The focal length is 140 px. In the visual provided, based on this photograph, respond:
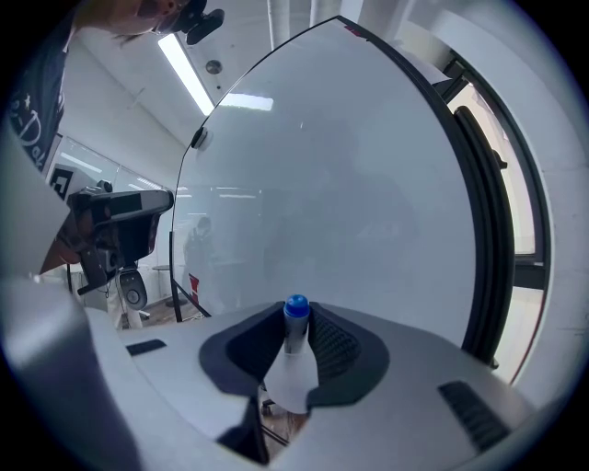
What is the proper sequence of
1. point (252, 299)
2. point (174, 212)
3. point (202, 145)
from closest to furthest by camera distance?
point (252, 299) < point (202, 145) < point (174, 212)

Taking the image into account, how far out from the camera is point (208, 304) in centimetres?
32.8

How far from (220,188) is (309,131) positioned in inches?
9.87

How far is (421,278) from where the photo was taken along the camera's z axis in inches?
3.64

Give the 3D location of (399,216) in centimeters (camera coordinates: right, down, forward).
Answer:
(9.3, -1.6, 10.6)

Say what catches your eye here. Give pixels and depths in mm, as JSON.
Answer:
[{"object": "blue-capped marker", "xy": [295, 317], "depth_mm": 90}, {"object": "whiteboard", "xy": [349, 185], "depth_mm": 134}]

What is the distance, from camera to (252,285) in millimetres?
216

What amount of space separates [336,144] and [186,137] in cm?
353.8

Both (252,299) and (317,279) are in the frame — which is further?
(252,299)

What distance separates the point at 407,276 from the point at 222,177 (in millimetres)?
393

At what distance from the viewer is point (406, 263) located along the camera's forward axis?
101mm

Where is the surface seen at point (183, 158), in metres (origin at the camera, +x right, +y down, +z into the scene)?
(-0.808, -0.552, 0.766)

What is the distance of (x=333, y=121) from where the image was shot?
14.5 centimetres

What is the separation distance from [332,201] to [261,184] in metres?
0.127

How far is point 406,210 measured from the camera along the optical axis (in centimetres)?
10.3

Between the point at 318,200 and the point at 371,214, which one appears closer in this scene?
the point at 371,214

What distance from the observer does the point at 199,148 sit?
510mm

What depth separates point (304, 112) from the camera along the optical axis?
17.2 cm
